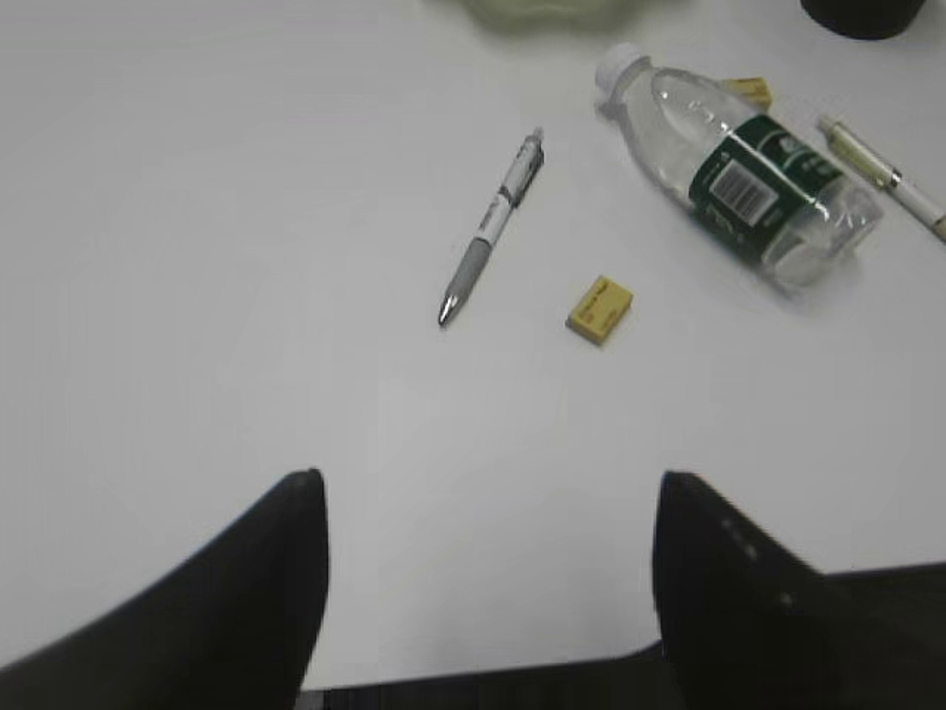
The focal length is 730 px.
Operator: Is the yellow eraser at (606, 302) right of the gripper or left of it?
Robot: Right
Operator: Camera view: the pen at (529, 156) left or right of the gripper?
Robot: Right
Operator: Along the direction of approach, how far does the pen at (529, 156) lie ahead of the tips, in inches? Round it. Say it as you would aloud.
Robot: Thirteen inches
